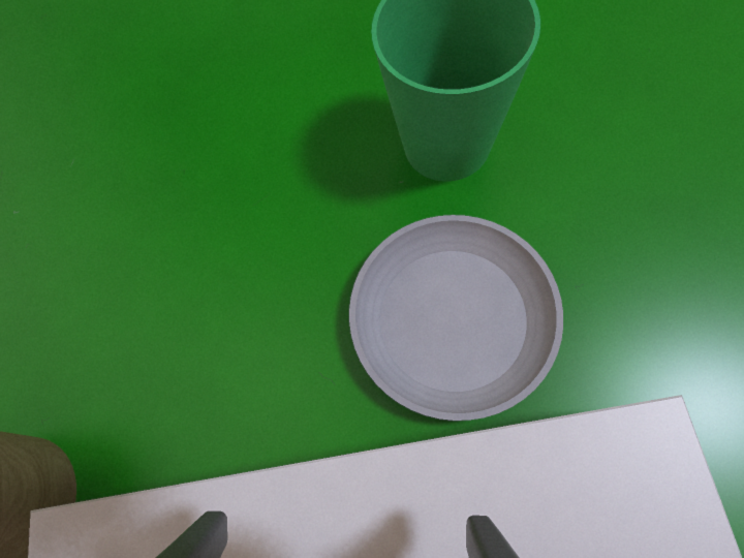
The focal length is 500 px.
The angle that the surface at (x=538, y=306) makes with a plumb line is 41°.
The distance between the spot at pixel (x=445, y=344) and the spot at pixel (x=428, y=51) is 16 cm.
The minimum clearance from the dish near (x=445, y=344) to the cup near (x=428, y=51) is 3 cm.
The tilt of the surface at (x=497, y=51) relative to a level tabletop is 83°.
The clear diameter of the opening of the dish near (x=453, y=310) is 10 cm.
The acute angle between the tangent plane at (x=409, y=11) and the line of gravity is 6°.
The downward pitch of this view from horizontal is 70°.
